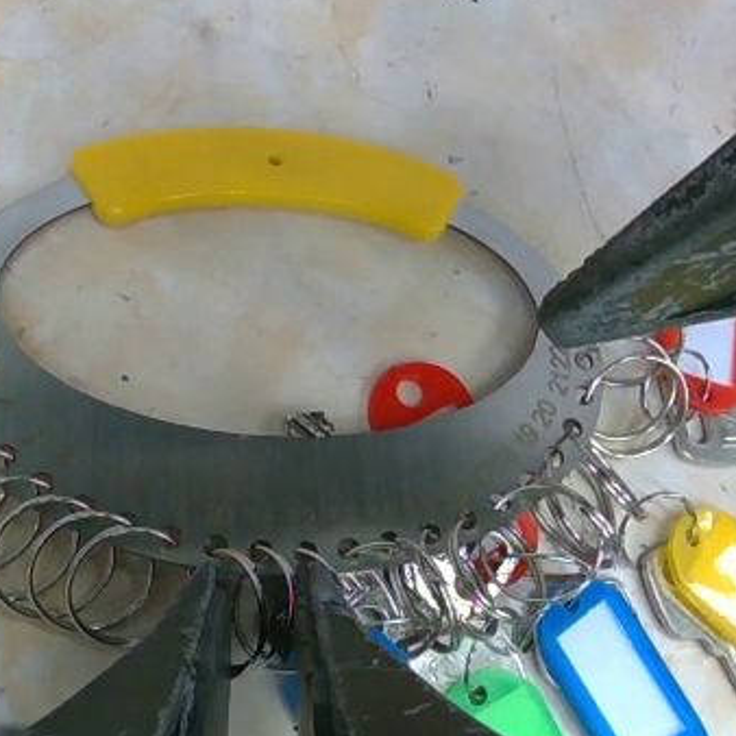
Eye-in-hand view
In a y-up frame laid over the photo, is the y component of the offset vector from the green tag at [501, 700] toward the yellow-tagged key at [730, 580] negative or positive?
positive

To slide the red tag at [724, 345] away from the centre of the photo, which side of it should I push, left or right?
left

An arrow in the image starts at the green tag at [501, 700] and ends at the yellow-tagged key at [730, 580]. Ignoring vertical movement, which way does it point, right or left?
right

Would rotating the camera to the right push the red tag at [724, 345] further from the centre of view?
no

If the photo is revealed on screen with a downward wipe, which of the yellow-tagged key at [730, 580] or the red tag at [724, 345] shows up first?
the red tag

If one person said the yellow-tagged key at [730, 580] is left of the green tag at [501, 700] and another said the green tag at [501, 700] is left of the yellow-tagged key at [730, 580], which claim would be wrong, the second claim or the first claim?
the first claim

